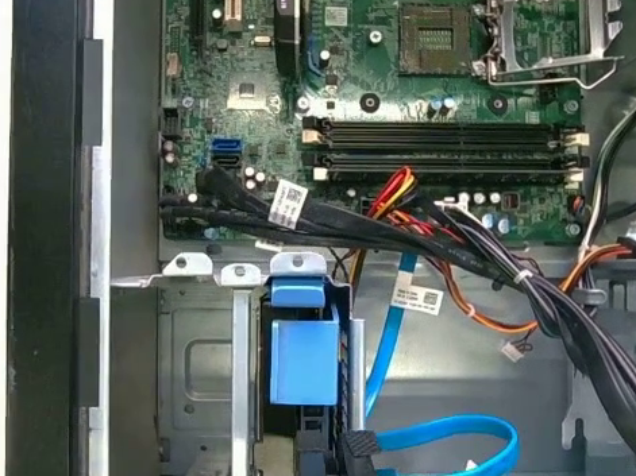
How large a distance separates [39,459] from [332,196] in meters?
0.204

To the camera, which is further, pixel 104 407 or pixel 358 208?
pixel 358 208

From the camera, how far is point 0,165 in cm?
32.1

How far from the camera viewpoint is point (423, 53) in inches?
12.48

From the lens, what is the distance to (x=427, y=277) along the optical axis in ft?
1.022

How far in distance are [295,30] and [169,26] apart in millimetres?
104

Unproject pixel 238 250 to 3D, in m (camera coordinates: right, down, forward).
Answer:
(-0.047, 0.007, 0.313)

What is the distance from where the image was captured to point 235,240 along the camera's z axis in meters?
0.310

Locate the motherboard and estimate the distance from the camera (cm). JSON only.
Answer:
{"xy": [409, 70], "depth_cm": 31.6}

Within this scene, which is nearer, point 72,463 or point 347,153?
point 72,463

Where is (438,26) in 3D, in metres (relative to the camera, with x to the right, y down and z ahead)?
(0.070, -0.124, 0.318)

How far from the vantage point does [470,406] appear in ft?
1.068

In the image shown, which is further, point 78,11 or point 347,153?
point 347,153

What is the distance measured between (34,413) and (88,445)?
0.059 ft

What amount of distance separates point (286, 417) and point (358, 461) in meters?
0.038

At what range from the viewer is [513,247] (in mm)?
320

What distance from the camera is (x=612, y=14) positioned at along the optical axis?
0.300 metres

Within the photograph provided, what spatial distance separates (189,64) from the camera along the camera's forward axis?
0.311m
